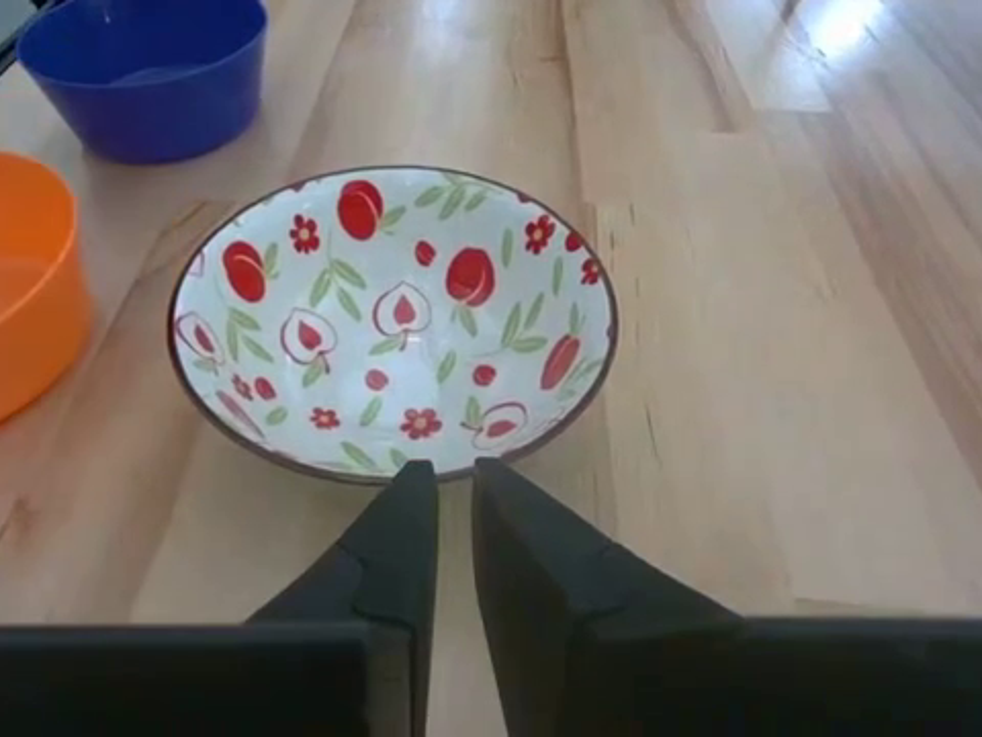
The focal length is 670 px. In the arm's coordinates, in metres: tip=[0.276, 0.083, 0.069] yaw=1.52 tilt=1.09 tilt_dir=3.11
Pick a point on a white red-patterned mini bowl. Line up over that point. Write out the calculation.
White red-patterned mini bowl: pixel (399, 318)
Spot straight below the gripper: (450, 665)
Offset right in the picture ~ -0.014 m
Offset up in the picture ~ 0.110 m
Picture right, in the arm's axes = (cos(yaw), sin(yaw)) = (cos(1.52), sin(1.52)) = (0.051, 0.999)
Picture up, in the arm's axes = (-sin(yaw), cos(yaw)) = (-0.999, 0.051)
Move = offset right * picture right + offset up * picture up = -0.014 * (0.051, 0.999) + 0.110 * (-0.999, 0.051) = (-0.111, -0.008) m
Target = tip + move = (0.276, 0.083) + (-0.111, -0.008) = (0.165, 0.075) m
Length of the move = sqrt((-0.111)**2 + (-0.008)**2) = 0.111 m
Lined up before moving (within 0.02 m)? 0.111 >= 0.02, so no
